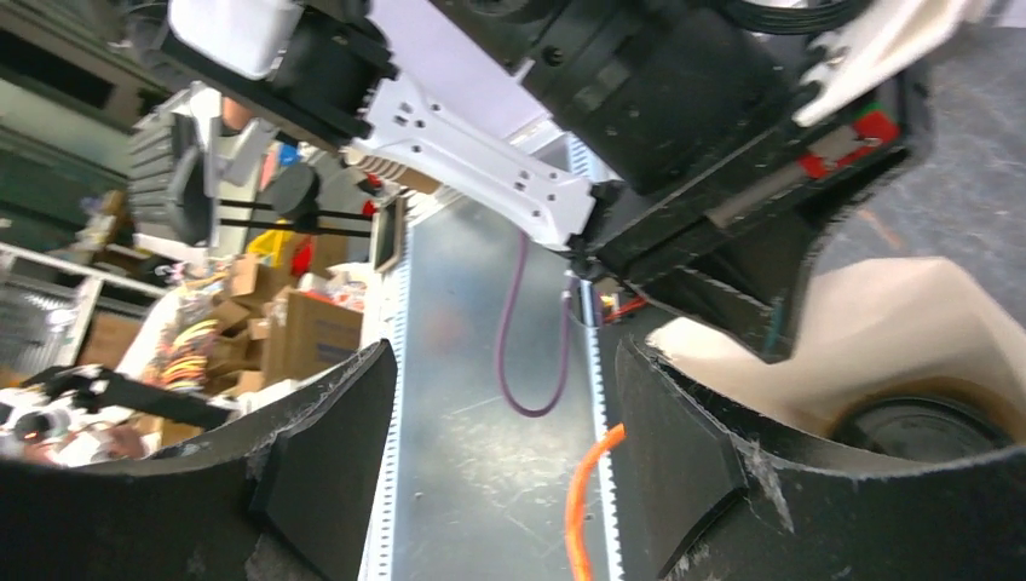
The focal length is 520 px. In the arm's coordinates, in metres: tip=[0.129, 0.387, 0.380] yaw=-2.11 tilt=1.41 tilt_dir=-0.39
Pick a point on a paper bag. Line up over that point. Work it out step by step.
Paper bag: pixel (910, 333)
Going straight down, the gripper lands at: (821, 478)
Gap right in the image ~ 0.089 m
Gap up in the image ~ 0.035 m
Image right, in the arm's axes = (cos(yaw), sin(yaw)) = (cos(-2.11), sin(-2.11)) = (-0.513, -0.858)
Image up, in the arm's axes = (-sin(yaw), cos(yaw)) = (0.858, -0.513)
Move = gap right * image right + gap up * image up = 0.089 * (-0.513, -0.858) + 0.035 * (0.858, -0.513) = (-0.016, -0.094) m
New position = tip + move = (0.129, 0.387) + (-0.016, -0.094) = (0.113, 0.293) m
Length of the move = sqrt((-0.016)**2 + (-0.094)**2) = 0.095 m
Lined up before the move (within 0.02 m)? 0.095 >= 0.02, so no
